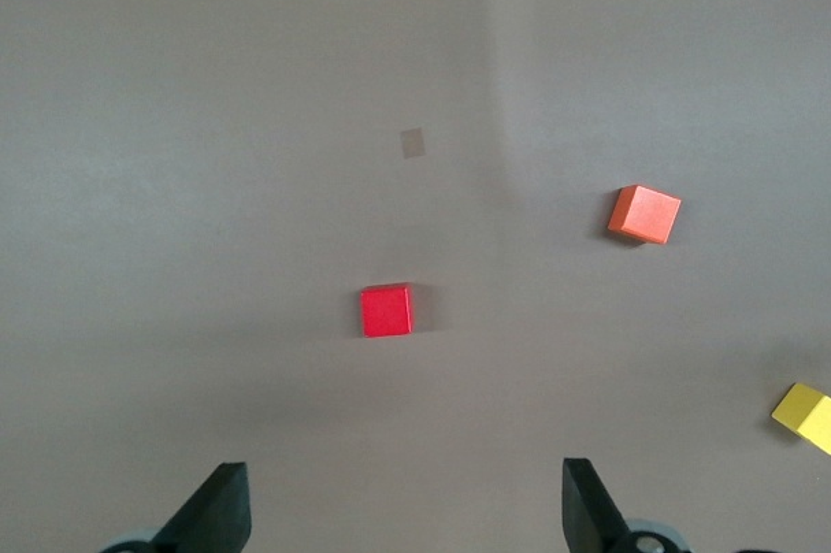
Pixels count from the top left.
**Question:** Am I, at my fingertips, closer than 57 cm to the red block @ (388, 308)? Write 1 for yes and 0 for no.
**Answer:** 1

